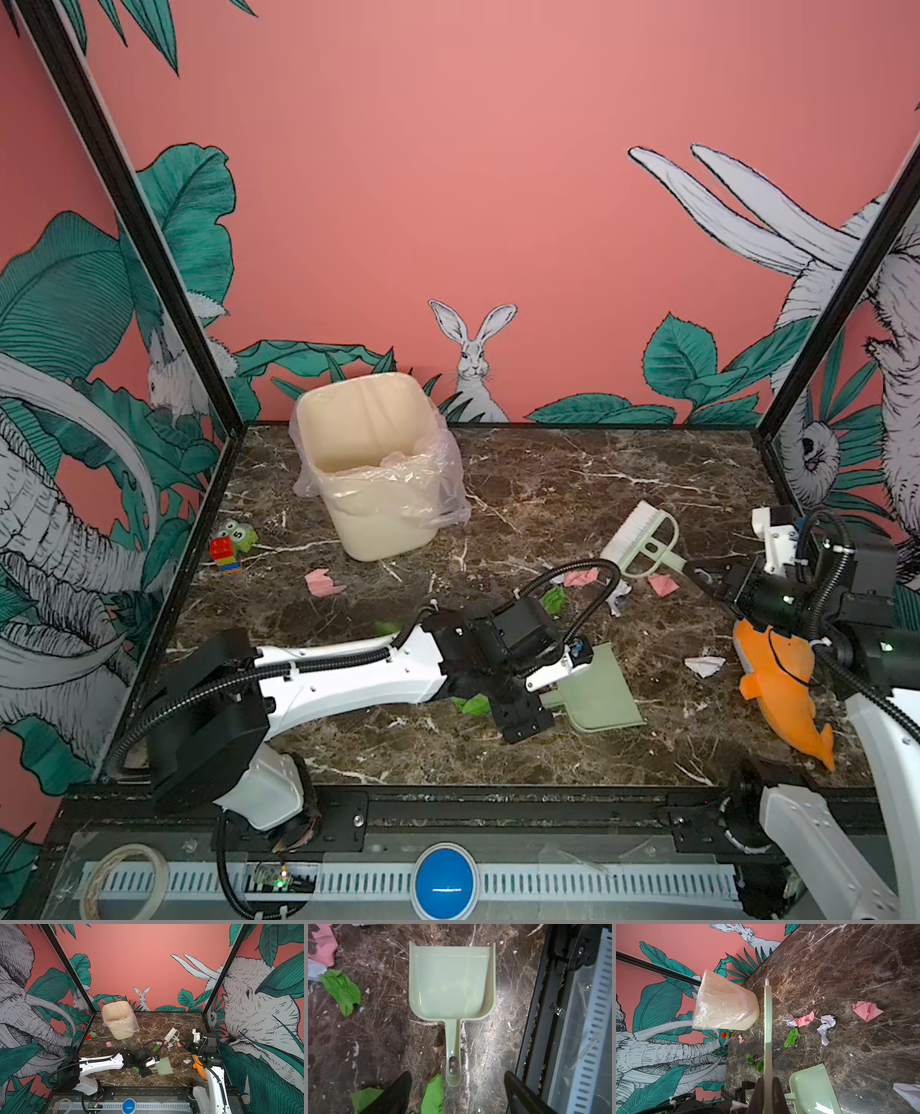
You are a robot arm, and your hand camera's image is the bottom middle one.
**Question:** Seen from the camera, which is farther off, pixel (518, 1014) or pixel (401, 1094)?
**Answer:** Pixel (518, 1014).

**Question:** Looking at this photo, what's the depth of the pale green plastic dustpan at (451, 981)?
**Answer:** 6.7 inches.

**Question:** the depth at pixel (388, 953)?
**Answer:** 6.7 inches.

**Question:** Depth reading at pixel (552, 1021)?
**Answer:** 6.8 inches.

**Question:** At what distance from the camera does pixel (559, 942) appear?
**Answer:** 6.6 inches.

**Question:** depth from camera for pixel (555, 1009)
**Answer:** 6.8 inches.

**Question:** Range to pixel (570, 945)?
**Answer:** 6.6 inches.

